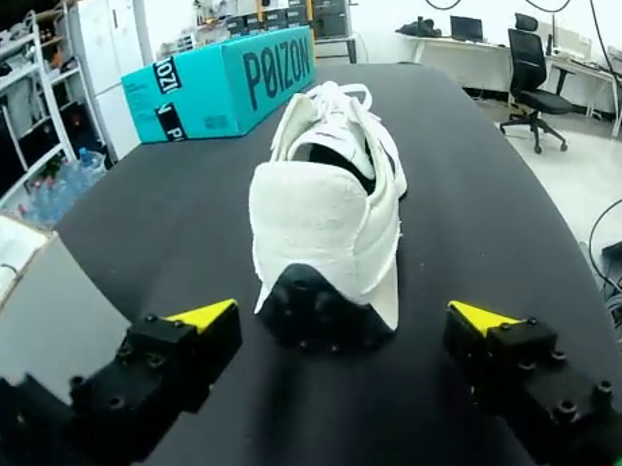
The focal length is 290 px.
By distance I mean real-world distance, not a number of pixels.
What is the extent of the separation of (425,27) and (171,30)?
281.0 cm

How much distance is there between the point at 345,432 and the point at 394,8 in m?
3.20

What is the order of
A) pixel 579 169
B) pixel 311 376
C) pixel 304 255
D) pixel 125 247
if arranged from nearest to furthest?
pixel 304 255 → pixel 311 376 → pixel 125 247 → pixel 579 169

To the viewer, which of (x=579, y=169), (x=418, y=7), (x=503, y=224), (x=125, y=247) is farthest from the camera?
(x=418, y=7)

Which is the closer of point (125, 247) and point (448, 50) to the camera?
point (125, 247)

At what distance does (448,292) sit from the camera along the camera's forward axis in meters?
0.18

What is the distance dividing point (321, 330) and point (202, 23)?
3.78 meters

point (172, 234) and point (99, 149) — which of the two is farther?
point (99, 149)

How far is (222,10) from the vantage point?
246.1cm

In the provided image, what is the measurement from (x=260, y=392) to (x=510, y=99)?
3591 millimetres

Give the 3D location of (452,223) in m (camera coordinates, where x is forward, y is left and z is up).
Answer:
(0.232, -0.125, 0.007)

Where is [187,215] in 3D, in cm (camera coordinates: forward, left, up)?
(29.6, 13.8, 1.7)

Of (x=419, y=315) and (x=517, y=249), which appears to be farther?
(x=517, y=249)

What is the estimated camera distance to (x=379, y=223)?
14.0 cm

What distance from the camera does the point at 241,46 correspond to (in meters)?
0.38

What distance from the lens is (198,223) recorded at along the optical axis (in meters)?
0.28

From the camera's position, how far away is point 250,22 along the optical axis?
227.5 cm

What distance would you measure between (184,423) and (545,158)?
238.4cm

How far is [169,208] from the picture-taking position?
1.024ft

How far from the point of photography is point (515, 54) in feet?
4.93

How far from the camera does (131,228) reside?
293 mm

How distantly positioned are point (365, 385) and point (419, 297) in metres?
0.07

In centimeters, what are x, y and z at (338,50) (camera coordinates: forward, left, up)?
(258.7, -26.0, 194.1)
